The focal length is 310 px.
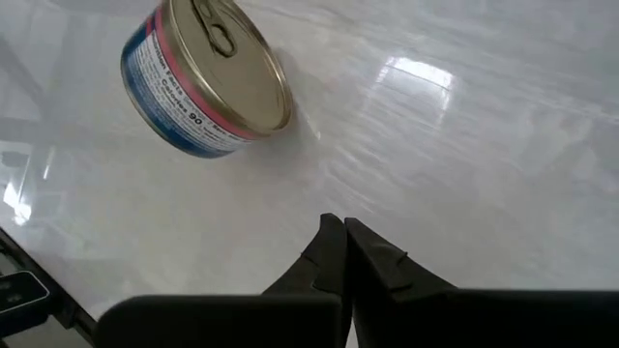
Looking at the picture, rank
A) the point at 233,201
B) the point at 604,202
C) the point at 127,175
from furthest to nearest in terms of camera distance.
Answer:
1. the point at 127,175
2. the point at 233,201
3. the point at 604,202

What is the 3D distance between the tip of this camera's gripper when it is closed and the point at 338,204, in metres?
0.08

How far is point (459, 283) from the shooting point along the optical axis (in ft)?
0.54

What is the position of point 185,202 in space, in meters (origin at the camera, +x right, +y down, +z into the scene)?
(-0.097, 0.021, 0.235)

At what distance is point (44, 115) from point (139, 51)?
0.777 feet

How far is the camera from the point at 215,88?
0.14m

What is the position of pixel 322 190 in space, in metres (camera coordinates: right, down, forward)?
(0.005, 0.010, 0.195)

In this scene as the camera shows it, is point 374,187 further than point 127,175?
No

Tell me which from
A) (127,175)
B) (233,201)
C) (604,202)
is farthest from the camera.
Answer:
(127,175)

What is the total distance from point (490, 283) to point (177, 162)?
0.22 metres

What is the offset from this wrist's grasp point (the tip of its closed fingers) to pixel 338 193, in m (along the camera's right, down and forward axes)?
(0.004, -0.007, 0.082)

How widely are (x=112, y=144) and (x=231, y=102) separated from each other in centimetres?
17.8

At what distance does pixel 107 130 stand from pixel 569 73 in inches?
12.78

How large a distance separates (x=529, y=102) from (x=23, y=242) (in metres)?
0.44

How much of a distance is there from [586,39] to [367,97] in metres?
0.11

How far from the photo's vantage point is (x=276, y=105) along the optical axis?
17.8cm

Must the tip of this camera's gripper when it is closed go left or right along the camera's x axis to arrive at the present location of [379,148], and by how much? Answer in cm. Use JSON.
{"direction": "right", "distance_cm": 2.8}

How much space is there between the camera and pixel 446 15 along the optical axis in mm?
171

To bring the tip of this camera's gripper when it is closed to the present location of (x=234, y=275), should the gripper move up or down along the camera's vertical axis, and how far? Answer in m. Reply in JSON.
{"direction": "down", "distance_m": 0.051}

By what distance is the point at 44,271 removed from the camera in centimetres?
29.5

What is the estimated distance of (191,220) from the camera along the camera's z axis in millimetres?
232

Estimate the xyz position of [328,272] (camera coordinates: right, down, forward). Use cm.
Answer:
(0.3, 2.1, 6.7)

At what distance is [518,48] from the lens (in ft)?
0.52

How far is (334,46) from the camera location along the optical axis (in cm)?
19.4

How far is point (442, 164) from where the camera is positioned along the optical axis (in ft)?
0.56

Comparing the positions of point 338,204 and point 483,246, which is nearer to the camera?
point 483,246

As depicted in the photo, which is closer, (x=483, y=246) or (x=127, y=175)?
(x=483, y=246)
